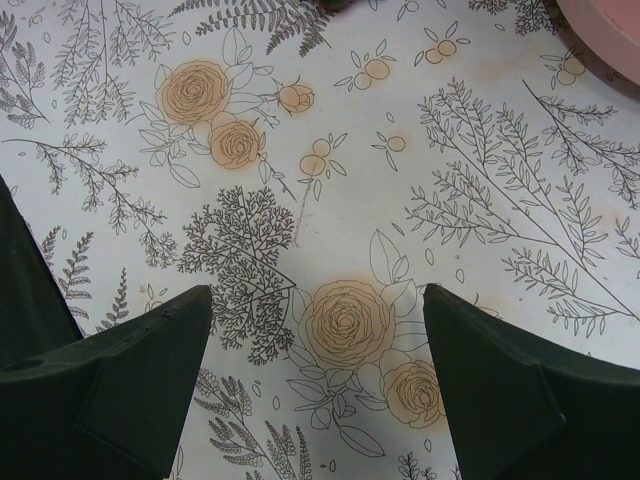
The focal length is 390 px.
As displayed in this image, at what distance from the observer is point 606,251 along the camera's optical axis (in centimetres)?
16.7

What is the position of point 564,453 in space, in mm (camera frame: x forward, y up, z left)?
(65, -35, -41)

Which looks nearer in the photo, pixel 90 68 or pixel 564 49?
pixel 564 49

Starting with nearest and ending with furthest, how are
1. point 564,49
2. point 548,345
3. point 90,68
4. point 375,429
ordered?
point 548,345 → point 375,429 → point 564,49 → point 90,68

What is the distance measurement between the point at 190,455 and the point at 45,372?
0.125m

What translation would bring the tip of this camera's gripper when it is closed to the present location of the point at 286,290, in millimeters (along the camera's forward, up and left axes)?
(32, -2, 14)

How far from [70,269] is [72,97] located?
100mm

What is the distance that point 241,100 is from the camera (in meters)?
0.206

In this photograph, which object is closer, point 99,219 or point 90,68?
point 99,219

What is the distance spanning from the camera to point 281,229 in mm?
188

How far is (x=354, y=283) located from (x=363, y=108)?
88 mm

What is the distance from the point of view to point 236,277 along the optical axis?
0.608ft

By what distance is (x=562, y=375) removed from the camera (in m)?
0.065

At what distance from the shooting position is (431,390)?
164mm

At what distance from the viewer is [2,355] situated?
0.630 feet

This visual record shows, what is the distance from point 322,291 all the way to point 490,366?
9.7 cm

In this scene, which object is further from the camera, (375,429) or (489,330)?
(375,429)

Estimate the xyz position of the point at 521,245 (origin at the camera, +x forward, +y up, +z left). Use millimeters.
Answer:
(172, 0, -89)

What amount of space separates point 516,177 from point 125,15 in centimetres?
23.6

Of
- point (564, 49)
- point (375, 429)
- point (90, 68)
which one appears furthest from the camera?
point (90, 68)

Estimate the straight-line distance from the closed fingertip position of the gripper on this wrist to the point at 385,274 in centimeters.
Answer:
4.2

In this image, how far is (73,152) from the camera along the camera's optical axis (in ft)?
0.698

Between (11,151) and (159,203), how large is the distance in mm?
99

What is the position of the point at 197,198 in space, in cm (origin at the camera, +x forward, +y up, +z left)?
(19.7, 2.3, 6.2)

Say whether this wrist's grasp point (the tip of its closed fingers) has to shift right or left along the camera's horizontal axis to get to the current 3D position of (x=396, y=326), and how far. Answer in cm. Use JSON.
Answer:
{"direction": "right", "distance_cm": 3.5}

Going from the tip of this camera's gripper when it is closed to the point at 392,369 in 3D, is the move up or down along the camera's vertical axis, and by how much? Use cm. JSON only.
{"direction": "down", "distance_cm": 3.4}

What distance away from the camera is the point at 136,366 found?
9.1 cm
